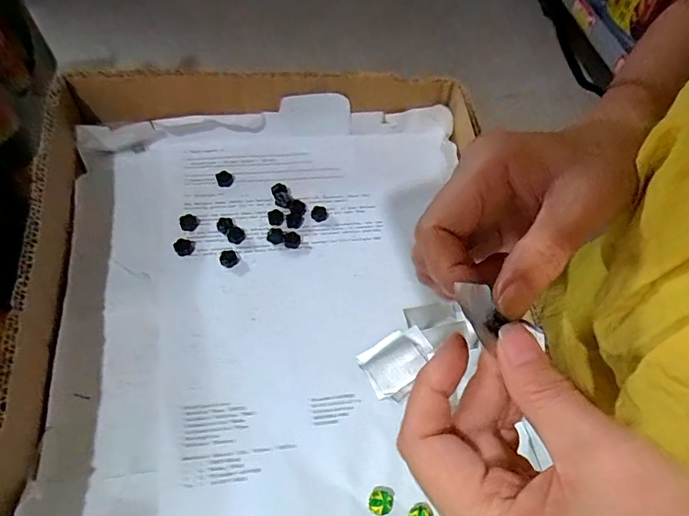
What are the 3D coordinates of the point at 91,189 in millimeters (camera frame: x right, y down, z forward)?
(-172, -45, 350)

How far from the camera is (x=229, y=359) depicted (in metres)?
0.302

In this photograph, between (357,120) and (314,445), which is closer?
(314,445)

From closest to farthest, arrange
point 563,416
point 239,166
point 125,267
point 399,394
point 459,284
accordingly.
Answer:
1. point 563,416
2. point 459,284
3. point 399,394
4. point 125,267
5. point 239,166

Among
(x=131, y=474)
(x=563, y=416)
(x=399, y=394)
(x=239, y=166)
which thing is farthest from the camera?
(x=239, y=166)

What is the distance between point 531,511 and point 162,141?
357 mm

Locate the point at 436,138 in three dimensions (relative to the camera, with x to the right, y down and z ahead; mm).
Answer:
(77, -98, 415)

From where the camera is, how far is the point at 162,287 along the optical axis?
0.323 m

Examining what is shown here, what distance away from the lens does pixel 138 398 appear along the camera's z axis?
0.930 feet

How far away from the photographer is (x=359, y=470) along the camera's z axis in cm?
26.9

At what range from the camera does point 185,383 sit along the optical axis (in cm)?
29.0

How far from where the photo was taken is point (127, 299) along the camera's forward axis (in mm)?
315

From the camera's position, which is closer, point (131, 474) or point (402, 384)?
point (131, 474)

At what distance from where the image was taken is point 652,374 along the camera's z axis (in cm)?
17.6

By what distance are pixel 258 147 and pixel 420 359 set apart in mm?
208

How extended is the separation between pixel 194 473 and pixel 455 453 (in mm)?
168

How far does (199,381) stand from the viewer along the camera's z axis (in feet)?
0.957

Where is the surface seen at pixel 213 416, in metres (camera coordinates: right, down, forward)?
(-0.076, 0.092, 0.280)

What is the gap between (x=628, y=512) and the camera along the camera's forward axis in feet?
0.406

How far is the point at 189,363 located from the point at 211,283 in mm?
56

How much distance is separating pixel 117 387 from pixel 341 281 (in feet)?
0.503

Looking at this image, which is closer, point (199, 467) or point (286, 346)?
point (199, 467)

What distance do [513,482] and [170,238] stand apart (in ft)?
0.899
